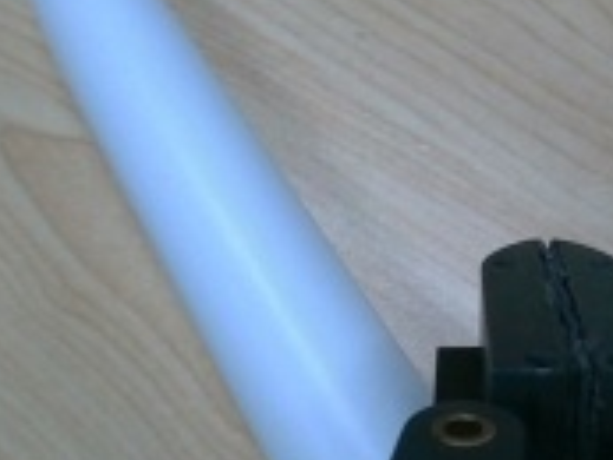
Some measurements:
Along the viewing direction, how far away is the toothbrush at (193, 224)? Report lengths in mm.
around 143 millimetres

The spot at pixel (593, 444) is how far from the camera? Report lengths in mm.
around 72 millimetres

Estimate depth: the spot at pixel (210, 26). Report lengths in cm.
around 17.7 centimetres

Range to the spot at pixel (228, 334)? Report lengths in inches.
around 5.3 inches

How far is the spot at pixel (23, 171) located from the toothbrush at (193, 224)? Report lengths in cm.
around 4.7 centimetres

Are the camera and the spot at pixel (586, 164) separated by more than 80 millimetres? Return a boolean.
true

